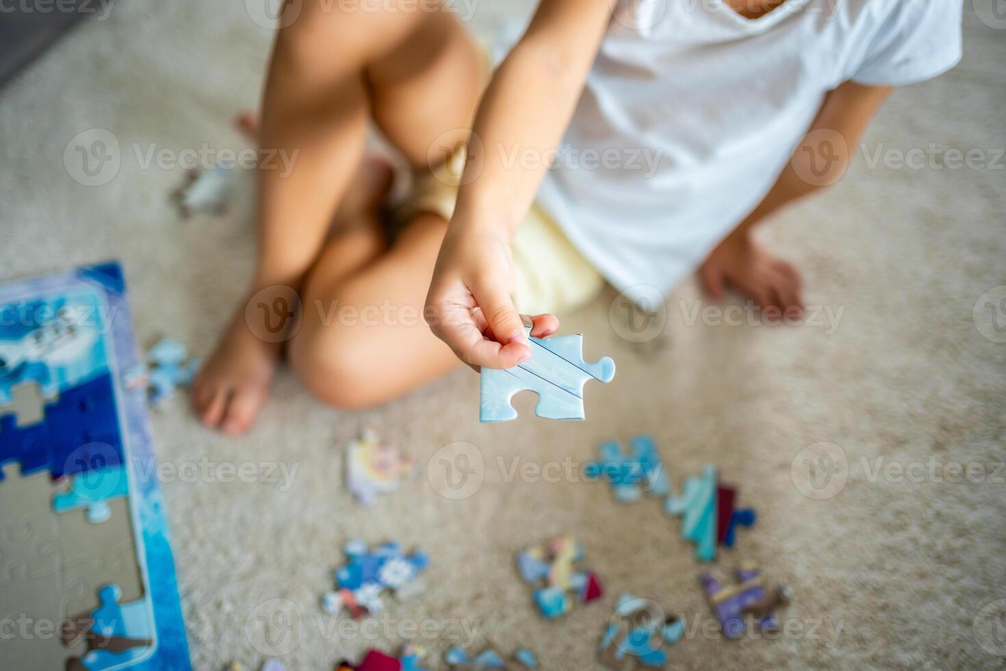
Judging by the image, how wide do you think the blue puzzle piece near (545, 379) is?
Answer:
39 mm
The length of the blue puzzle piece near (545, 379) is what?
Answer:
57 mm
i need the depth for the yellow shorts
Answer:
549 mm
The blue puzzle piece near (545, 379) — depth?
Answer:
400 mm
